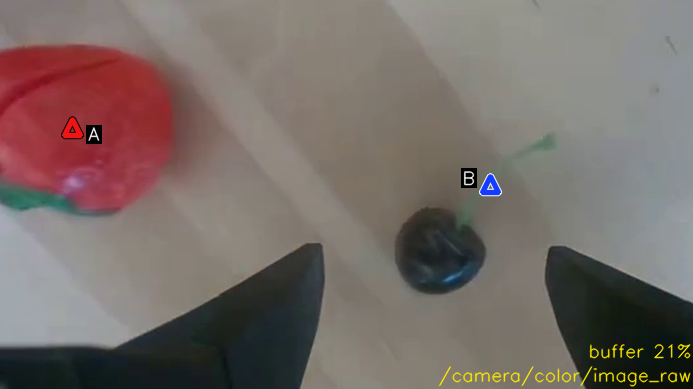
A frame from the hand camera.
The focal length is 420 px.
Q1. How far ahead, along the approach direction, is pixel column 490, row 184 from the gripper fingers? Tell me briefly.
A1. 0.020 meters in the pointing direction.

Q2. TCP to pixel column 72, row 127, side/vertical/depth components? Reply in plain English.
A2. 0.084 meters left, 0.039 meters up and 0.001 meters back, relative to the hand.

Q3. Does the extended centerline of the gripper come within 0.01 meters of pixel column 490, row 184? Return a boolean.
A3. False

